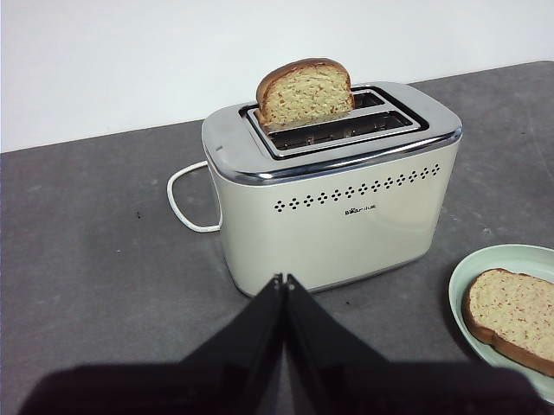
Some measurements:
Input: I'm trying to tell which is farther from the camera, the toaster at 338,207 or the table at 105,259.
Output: The table is further.
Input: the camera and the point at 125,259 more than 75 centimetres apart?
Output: No.
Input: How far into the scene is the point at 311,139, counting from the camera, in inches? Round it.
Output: Around 15 inches.
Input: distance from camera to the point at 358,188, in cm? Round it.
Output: Close to 36 centimetres.
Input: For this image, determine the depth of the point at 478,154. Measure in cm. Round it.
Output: Around 66 centimetres.
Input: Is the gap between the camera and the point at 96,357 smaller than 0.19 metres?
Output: No.
